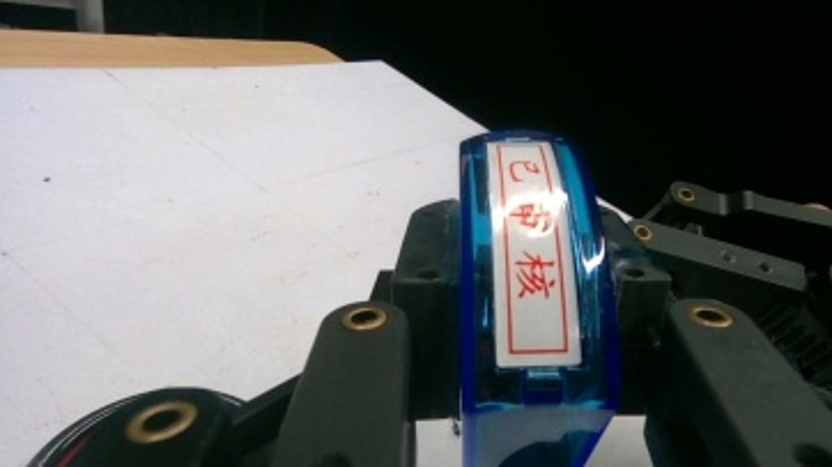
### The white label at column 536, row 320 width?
13 mm

